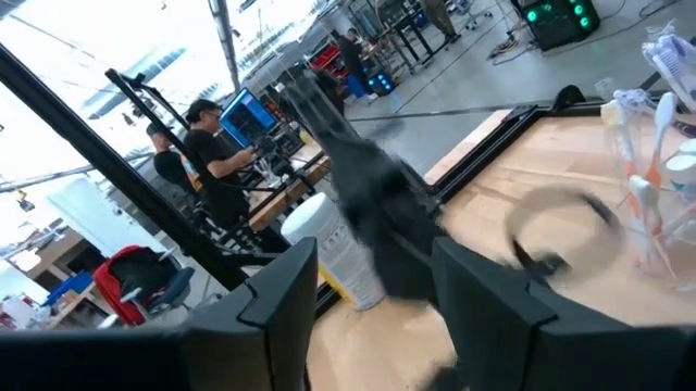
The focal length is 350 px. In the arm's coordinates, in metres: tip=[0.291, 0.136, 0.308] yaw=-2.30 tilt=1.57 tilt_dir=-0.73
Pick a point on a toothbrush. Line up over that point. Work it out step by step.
Toothbrush: at (666, 112)
Going straight down, the gripper lands: below the picture
Error right in the picture ≈ 0.232 m
Error up in the picture ≈ 0.243 m
Picture right, in the arm's axes = (cos(yaw), sin(yaw)) = (cos(-2.30), sin(-2.30)) = (-0.666, -0.746)
Picture up, in the arm's axes = (-sin(yaw), cos(yaw)) = (0.746, -0.666)
Move = error right · picture right + error up · picture up = 0.232 · (-0.666, -0.746) + 0.243 · (0.746, -0.666) = (0.027, -0.335) m
Target = tip + move = (0.291, 0.136) + (0.027, -0.335) = (0.318, -0.199) m
Length of the move = √(0.027² + (-0.335)²) = 0.336 m
Lined up already (within 0.02 m)? 0.336 ≥ 0.02, so no
